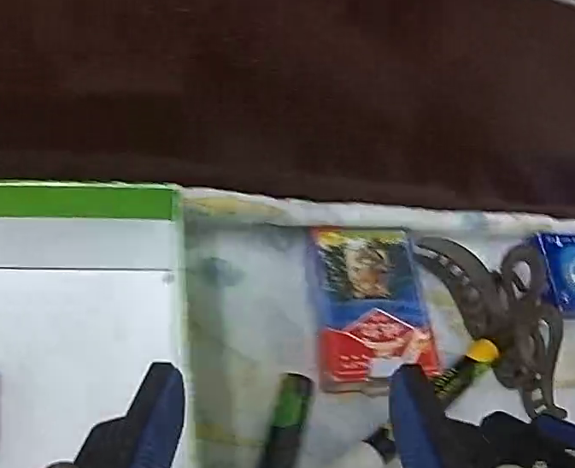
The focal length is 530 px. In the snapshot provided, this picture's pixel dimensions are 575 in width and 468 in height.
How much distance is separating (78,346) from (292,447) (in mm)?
107

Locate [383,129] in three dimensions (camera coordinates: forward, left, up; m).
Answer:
(0.237, -0.044, 0.048)

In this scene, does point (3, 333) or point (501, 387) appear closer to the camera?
point (3, 333)

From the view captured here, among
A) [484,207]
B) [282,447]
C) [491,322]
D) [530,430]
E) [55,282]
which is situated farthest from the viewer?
[484,207]

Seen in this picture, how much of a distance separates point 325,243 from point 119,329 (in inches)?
4.36

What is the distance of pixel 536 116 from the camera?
9.41 inches

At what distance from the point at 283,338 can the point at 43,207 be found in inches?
5.02

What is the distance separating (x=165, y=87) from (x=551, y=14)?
0.164m

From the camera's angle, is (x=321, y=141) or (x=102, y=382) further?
(x=321, y=141)

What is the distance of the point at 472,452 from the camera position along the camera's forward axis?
0.271 ft

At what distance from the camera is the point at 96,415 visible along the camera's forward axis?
20.9 cm

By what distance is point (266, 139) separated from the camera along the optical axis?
0.233 m

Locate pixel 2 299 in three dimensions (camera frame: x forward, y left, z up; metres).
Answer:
(0.227, 0.139, -0.031)

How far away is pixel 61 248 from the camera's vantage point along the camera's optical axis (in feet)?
0.741

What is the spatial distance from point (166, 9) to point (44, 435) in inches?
7.07

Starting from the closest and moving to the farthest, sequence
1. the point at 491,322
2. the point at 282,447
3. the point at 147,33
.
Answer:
1. the point at 147,33
2. the point at 282,447
3. the point at 491,322

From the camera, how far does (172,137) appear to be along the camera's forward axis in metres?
0.225

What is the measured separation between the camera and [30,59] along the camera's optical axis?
177 millimetres

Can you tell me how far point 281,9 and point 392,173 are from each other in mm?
114

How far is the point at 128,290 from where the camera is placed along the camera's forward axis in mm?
245

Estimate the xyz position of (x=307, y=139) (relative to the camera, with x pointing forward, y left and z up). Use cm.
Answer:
(23.7, -0.9, 4.3)

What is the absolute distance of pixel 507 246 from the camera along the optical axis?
0.313 metres

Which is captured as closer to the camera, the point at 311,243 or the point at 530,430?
the point at 530,430
